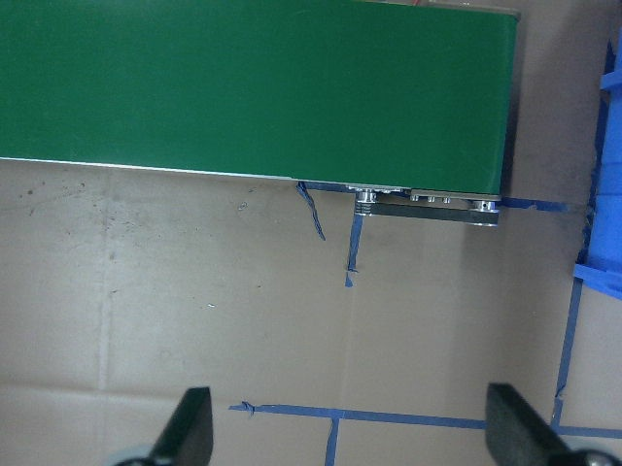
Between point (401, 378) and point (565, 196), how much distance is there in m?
0.252

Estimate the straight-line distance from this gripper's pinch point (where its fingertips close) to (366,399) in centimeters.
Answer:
34.2

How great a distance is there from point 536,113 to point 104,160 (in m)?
0.410

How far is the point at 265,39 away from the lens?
37.3 centimetres

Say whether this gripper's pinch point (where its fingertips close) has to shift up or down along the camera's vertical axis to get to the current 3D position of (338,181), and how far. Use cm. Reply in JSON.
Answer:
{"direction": "up", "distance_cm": 10.2}

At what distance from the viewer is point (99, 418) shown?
18.67 inches

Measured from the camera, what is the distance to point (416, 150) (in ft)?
1.258

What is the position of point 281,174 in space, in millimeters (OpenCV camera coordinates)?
(-27, -50, 381)

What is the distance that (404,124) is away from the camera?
1.253 feet

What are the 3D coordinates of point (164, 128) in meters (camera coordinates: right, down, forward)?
(-0.124, -0.087, 0.377)

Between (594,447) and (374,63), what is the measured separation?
1.536 feet

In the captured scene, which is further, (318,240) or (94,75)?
(318,240)

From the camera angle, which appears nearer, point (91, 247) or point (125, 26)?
point (125, 26)

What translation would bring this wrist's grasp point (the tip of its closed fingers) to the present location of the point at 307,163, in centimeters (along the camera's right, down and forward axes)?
(-1.6, -11.6, 22.2)

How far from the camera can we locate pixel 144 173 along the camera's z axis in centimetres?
45.1

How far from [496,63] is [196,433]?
370 millimetres

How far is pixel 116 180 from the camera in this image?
0.450 metres

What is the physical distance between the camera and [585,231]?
466mm

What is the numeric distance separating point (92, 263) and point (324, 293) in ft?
0.777

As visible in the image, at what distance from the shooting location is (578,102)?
453 millimetres

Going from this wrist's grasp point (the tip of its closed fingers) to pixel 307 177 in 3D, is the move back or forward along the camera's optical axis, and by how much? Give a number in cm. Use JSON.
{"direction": "forward", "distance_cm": 22.2}

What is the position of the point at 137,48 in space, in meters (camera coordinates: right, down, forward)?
(-0.145, -0.153, 0.372)

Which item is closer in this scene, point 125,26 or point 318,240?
point 125,26

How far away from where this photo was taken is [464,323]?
0.473 metres

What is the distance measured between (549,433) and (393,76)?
0.321m
